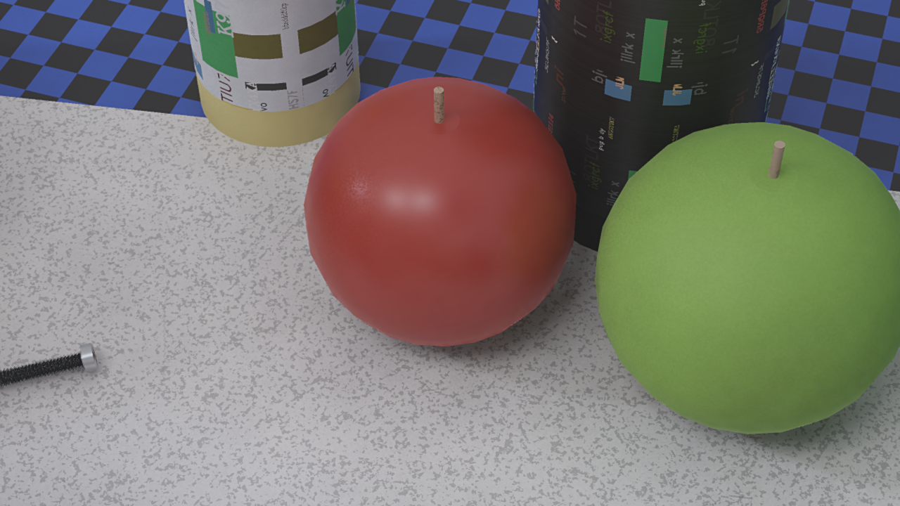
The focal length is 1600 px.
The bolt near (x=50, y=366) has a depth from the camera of 0.43 m.
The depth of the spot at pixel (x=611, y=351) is 0.44 m.
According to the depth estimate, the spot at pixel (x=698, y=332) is 0.38 m from the camera.
